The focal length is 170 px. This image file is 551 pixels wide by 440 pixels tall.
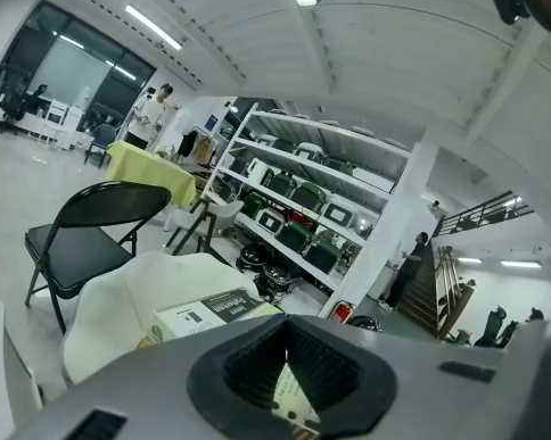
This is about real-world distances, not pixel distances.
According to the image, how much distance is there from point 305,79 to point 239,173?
1.944 meters

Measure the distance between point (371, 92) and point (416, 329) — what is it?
4230mm

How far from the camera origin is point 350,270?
1262mm

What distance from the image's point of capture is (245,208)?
6.772ft

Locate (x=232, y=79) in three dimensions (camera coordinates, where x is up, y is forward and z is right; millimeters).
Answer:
(2870, 2942, -877)

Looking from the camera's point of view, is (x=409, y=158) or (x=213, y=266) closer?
(x=213, y=266)

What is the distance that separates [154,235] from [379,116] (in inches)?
124.16

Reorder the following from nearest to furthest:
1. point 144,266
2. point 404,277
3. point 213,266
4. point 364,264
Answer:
point 144,266
point 213,266
point 364,264
point 404,277

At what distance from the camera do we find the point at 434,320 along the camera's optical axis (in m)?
2.689

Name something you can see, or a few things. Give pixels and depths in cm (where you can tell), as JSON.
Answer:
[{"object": "book", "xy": [205, 310]}, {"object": "sofa", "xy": [131, 293], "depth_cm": 49.8}]

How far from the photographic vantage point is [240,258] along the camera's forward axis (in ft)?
5.828

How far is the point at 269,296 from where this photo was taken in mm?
1327

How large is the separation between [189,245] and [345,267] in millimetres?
1867

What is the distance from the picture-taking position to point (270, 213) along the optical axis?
1.854 metres

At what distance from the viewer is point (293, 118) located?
5.922ft

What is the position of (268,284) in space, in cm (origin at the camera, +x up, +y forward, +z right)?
(-62.2, 157.8, -7.4)

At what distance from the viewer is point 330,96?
7.205 ft

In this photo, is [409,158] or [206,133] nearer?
[409,158]
